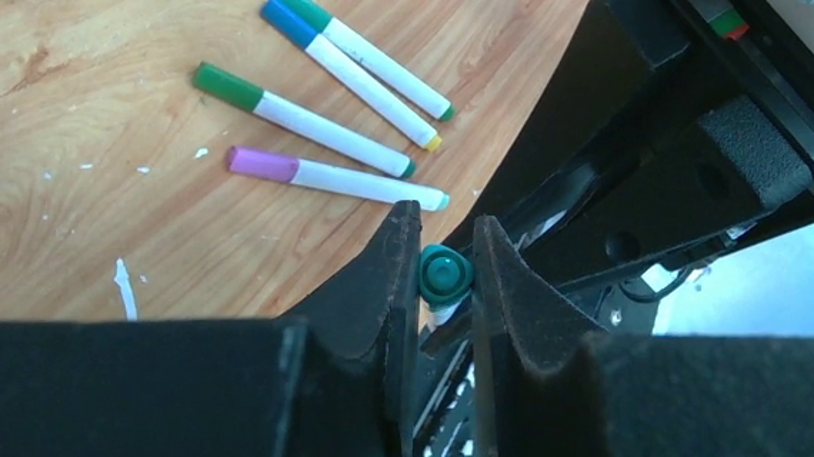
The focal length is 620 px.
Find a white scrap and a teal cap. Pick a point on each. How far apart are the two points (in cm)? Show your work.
White scrap: pixel (124, 290), depth: about 23.4 cm
Teal cap: pixel (443, 272), depth: about 12.6 cm
Offset across the image: about 12.7 cm
Depth offset = 23.4 - 12.6 = 10.8 cm
Straight-line distance = sqrt(offset across the image^2 + depth offset^2) = sqrt(12.7^2 + 10.8^2) = 16.7 cm
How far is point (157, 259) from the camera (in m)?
0.246
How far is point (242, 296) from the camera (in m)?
0.263
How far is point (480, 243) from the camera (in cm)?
11.7
